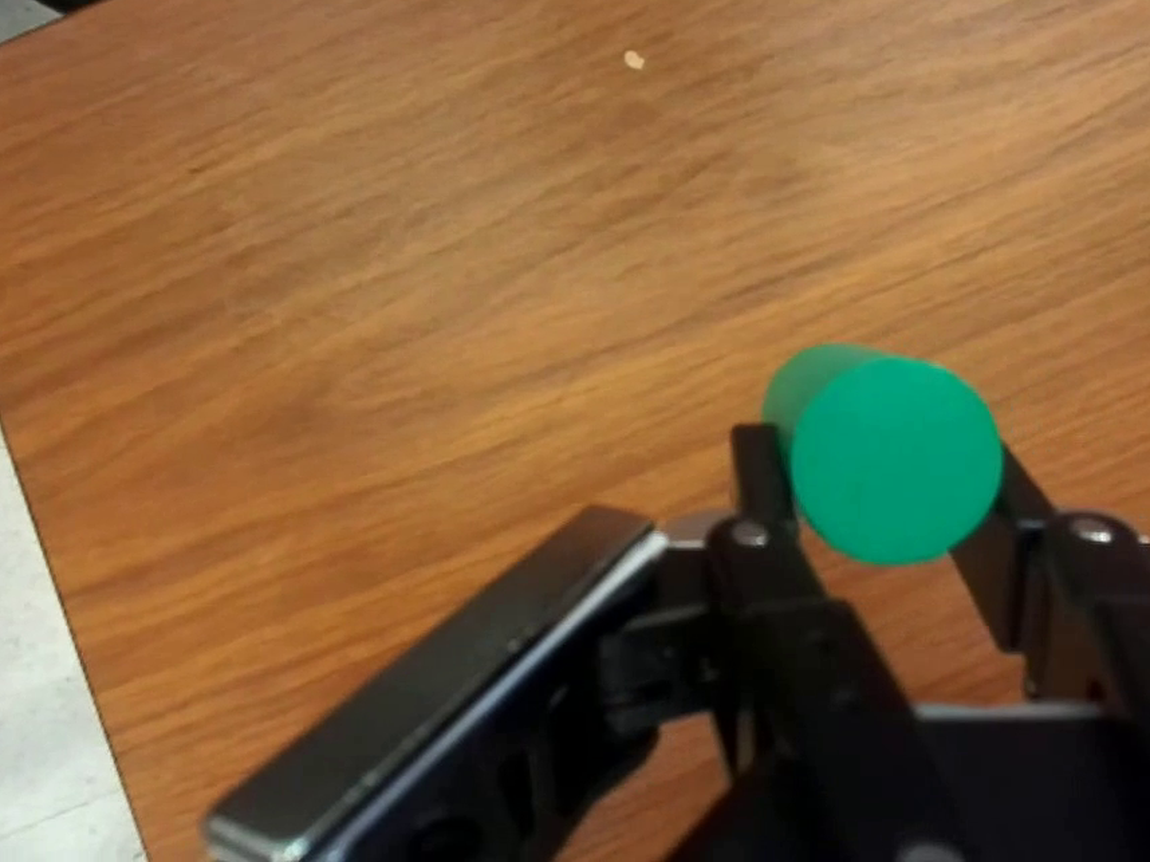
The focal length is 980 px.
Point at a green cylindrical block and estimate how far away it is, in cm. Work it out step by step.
Pixel: (891, 441)
Opposite edges: (793, 483), (985, 407)
Size in the image = √((985 − 793)² + (483 − 407)²) = 206 px
Physical size ≈ 3.0 cm
Depth = focal length × physical size / size in the image = 980 × 3.0 / 206 = 14.3 cm
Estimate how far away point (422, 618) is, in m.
0.242
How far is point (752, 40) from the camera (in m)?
0.249
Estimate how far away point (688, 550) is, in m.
0.130
